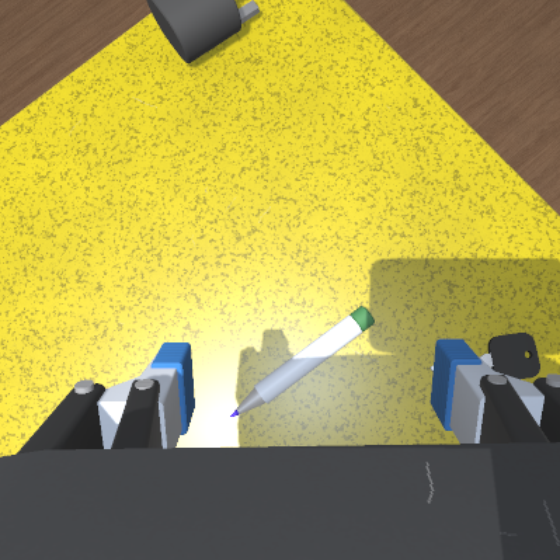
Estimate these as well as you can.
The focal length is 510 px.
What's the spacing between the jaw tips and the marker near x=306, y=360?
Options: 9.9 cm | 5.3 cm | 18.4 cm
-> 9.9 cm
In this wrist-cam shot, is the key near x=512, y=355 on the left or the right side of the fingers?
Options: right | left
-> right
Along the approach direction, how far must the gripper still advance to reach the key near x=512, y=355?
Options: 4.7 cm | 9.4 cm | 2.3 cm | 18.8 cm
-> 9.4 cm
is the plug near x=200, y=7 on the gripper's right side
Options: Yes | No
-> No
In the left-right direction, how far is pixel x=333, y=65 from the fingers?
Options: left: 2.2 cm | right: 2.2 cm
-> right: 2.2 cm
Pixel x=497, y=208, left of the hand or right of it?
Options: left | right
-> right
